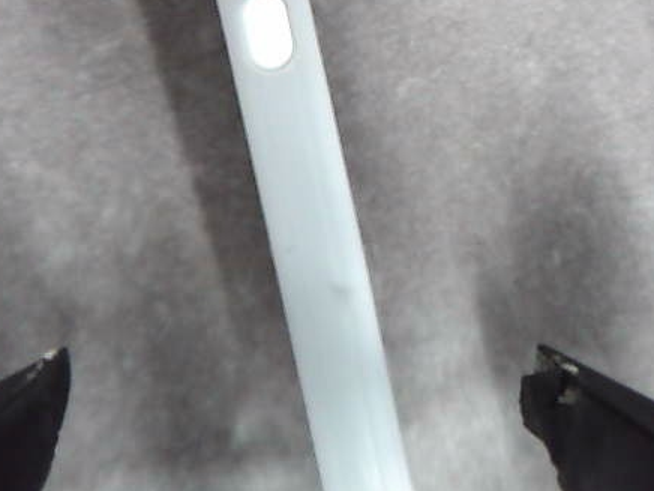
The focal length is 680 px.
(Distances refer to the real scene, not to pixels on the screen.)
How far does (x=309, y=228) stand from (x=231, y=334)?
0.102ft

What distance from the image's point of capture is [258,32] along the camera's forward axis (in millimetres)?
144

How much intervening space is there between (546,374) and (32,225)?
113mm

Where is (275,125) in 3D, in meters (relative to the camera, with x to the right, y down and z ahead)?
(-0.011, -0.026, 0.144)

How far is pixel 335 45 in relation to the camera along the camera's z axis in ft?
0.532

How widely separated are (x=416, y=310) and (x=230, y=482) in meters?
0.056

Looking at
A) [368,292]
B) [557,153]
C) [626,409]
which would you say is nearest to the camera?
[626,409]

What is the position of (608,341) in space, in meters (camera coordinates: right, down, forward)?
(0.065, 0.022, 0.160)

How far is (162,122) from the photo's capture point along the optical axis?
0.515 feet

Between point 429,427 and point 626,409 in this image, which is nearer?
point 626,409

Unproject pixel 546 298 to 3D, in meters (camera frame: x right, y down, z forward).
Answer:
(0.051, 0.012, 0.160)

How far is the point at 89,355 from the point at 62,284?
0.017 m

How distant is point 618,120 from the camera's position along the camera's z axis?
6.54 inches

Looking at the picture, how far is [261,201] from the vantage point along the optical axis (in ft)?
0.472

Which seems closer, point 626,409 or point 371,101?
point 626,409

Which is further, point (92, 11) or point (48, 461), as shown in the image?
point (92, 11)

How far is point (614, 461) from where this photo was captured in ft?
0.352

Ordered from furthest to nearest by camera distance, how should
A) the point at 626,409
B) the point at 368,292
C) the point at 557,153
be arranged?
the point at 557,153, the point at 368,292, the point at 626,409

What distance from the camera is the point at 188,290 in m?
0.153

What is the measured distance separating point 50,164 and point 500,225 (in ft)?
0.344

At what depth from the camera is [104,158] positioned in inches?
6.10

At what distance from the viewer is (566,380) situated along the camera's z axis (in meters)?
0.120

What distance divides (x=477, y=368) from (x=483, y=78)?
0.069m
